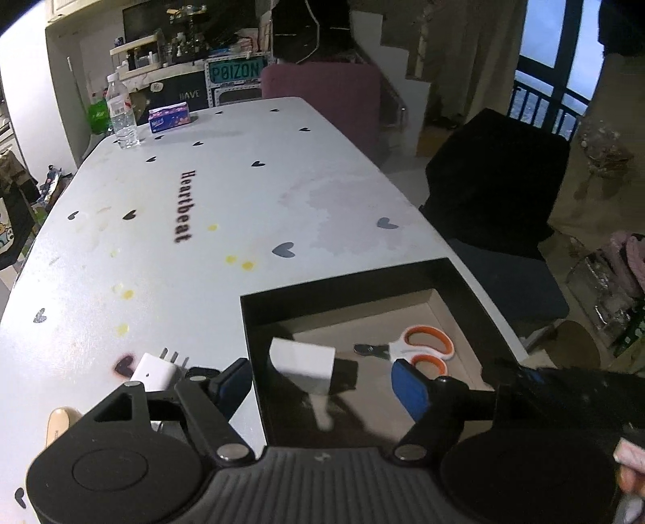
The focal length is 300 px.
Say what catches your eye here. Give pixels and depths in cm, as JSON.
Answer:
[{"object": "white plug adapter", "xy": [155, 372], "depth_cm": 22.6}, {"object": "orange-handled scissors", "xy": [423, 346], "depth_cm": 27.4}]

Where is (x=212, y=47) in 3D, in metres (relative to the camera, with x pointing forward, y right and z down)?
(1.316, -0.694, -1.549)

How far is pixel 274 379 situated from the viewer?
0.235 m

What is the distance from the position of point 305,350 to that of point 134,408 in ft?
0.527

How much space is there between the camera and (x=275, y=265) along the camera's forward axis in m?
0.351

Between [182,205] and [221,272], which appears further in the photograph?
[182,205]

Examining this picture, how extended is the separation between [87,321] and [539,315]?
3.373 feet

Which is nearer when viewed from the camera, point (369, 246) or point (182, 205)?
point (369, 246)

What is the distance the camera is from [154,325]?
0.288 meters

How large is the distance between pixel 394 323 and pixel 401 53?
212.1cm

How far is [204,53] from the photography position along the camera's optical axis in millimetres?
1291

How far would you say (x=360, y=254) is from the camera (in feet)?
1.209

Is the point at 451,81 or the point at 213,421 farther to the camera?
the point at 451,81

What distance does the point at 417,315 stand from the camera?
307 millimetres

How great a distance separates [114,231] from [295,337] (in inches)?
13.93

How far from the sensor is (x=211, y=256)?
0.357 m

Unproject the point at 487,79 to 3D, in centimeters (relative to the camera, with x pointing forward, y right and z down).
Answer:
(170.6, 134.9, -175.6)

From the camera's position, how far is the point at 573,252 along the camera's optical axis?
5.042 ft
